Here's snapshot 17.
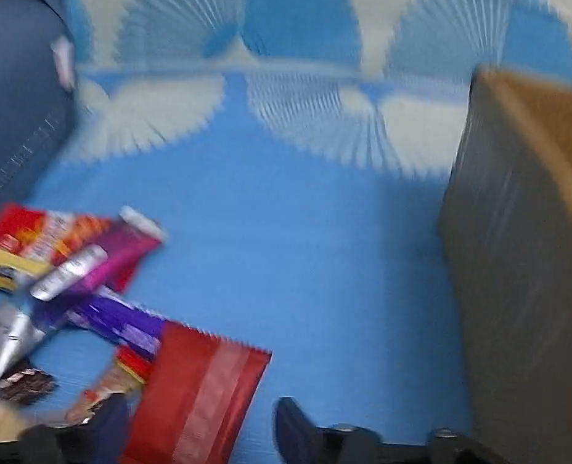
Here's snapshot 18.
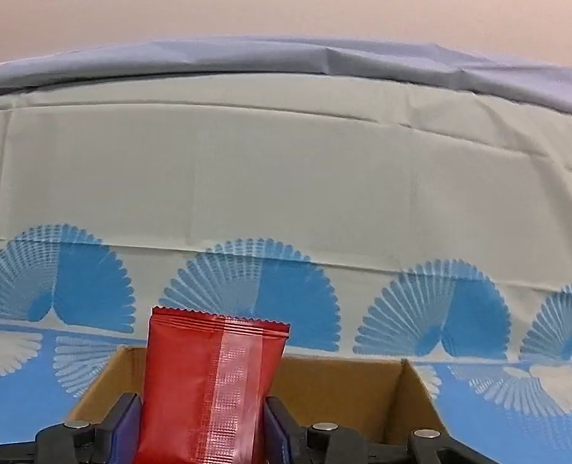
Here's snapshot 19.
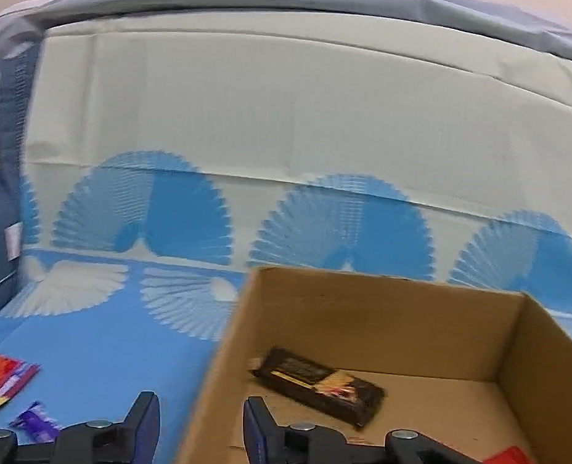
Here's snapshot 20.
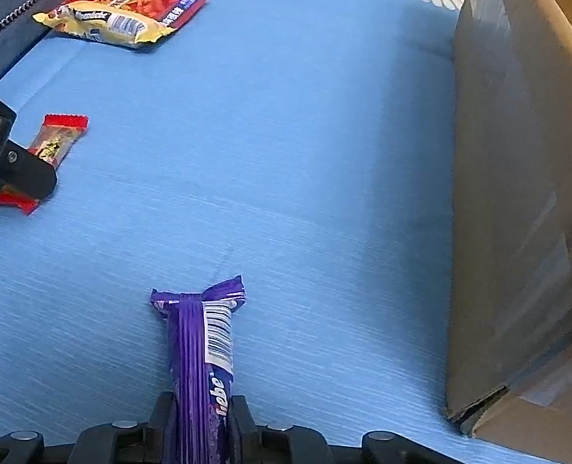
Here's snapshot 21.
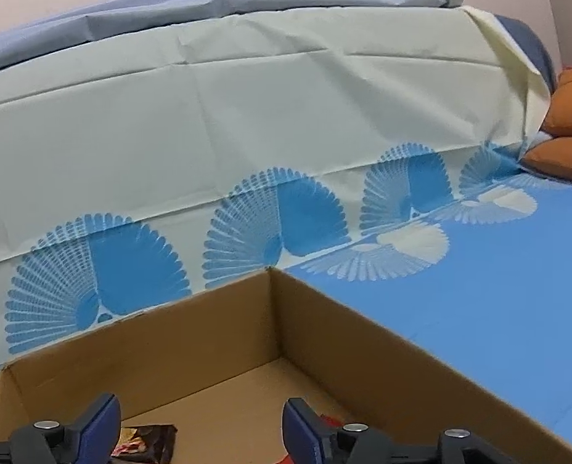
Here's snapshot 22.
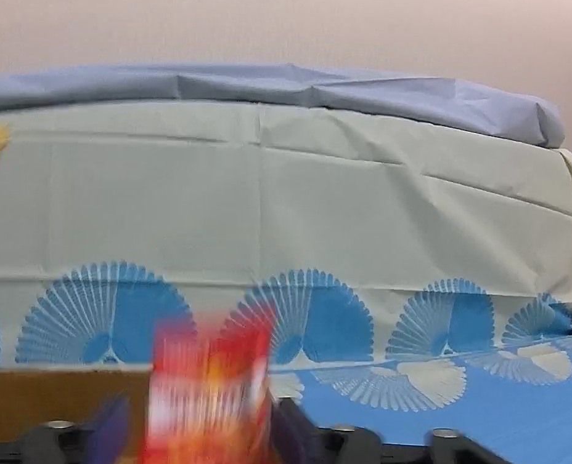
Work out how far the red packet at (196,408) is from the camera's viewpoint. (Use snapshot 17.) Around 139mm.
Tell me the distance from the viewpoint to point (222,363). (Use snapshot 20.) Maybe 142mm.
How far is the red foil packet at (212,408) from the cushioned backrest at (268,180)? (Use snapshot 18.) Somewhere around 551mm.
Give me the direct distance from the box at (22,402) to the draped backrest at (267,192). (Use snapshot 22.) Roughly 481mm in a straight line.
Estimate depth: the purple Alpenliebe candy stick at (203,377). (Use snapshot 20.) About 134mm.
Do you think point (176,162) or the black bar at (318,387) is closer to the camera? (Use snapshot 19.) The black bar at (318,387) is closest.
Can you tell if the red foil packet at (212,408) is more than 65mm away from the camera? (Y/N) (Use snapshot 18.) Y
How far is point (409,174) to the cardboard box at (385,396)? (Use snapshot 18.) Best guess: 373mm.
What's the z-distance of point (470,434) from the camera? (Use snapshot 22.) 549mm.
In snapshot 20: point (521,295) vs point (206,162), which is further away Point (206,162), I'd say.
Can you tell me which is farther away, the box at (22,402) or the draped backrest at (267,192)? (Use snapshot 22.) It's the draped backrest.
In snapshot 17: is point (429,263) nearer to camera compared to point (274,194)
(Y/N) Y
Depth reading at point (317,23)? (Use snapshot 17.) That's 484mm.
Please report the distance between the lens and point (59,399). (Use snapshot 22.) 390mm or so.
